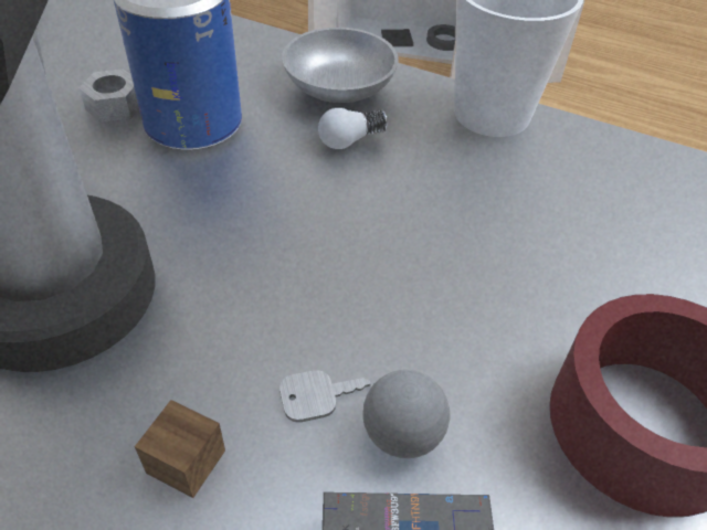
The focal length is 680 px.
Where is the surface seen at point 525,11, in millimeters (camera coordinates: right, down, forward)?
(130, -191, 513)

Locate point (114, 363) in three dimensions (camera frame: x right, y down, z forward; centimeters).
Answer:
(-13.1, 5.4, 37.4)

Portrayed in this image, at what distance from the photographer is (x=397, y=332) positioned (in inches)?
15.52

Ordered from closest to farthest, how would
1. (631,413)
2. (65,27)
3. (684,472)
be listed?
(684,472), (631,413), (65,27)

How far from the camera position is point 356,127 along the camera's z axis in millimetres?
491

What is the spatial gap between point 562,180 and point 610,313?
0.551 ft

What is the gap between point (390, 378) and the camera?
32.8cm

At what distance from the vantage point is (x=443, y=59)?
2.010 metres

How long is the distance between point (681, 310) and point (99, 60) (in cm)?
48.7

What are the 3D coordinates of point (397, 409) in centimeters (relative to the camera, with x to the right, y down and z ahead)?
(2.0, 6.7, 31.5)

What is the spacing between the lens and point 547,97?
191.5 cm

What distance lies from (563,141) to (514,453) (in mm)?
271

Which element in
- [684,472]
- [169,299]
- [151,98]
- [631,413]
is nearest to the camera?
[684,472]

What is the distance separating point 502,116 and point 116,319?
30.9 cm

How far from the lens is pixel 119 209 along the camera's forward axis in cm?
40.5

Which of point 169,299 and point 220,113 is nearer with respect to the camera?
point 169,299

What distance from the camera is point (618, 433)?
0.990 feet

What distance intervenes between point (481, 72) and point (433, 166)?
0.073 m

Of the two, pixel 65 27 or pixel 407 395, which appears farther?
pixel 65 27

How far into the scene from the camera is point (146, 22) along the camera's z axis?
422 mm

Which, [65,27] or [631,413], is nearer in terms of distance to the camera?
[631,413]

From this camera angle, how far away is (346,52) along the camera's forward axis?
577mm

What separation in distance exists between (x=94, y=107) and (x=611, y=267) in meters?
0.387
